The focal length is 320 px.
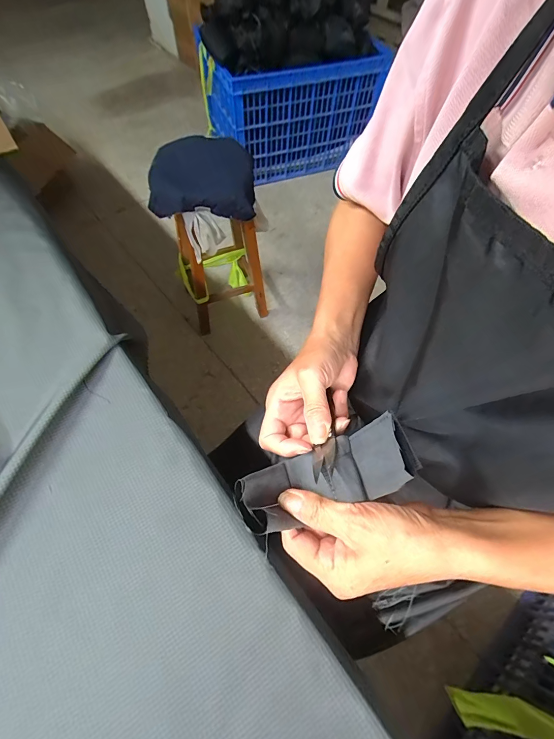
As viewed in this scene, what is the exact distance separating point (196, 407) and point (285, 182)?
54.05 inches

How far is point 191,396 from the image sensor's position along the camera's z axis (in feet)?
4.07

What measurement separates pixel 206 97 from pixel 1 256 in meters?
1.42

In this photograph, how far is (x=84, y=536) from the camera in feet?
0.99

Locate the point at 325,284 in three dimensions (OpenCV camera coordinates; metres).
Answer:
(0.048, -0.084, 0.322)

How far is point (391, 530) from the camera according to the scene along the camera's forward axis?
7.63 inches

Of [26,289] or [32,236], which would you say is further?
[32,236]

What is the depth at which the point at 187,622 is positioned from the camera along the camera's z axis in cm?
27.5

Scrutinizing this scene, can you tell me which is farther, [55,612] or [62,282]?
[62,282]

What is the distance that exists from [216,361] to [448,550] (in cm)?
121.8

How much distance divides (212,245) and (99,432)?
799 mm

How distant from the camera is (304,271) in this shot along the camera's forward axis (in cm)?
156.5

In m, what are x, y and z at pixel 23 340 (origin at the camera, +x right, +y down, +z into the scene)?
(-0.320, -0.037, 0.409)

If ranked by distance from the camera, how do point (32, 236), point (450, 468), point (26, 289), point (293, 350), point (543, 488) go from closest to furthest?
point (543, 488) → point (450, 468) → point (26, 289) → point (32, 236) → point (293, 350)

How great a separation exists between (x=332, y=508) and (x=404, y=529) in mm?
44

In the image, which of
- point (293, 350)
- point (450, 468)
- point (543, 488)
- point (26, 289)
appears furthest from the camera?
point (293, 350)

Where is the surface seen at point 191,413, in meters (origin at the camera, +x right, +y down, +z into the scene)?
(-0.315, 0.164, 1.199)

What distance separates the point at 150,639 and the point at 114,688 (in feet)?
0.12

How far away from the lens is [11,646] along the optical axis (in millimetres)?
266

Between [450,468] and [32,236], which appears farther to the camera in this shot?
[32,236]

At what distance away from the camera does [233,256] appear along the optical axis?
1.35 m

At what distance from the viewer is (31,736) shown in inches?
9.48

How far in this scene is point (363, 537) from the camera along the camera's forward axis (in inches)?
7.60
